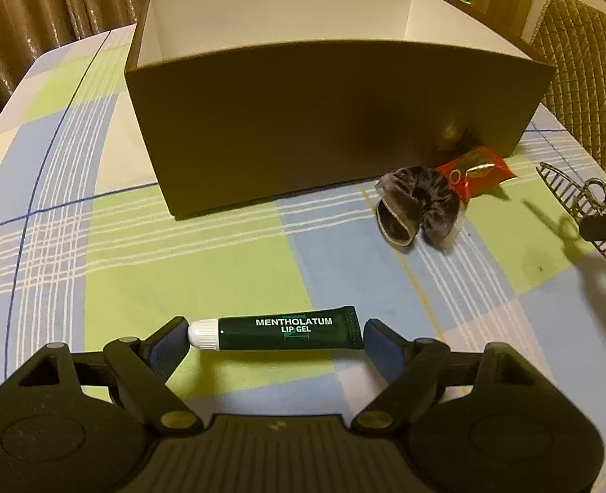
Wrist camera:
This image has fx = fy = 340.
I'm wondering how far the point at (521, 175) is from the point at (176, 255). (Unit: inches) 13.1
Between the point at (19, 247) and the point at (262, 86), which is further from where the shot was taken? point at (19, 247)
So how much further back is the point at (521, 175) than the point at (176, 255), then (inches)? 2.9
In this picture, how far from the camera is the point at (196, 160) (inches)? 7.8
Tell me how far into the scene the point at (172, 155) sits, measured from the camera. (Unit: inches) 7.4
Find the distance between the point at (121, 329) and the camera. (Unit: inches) 7.3
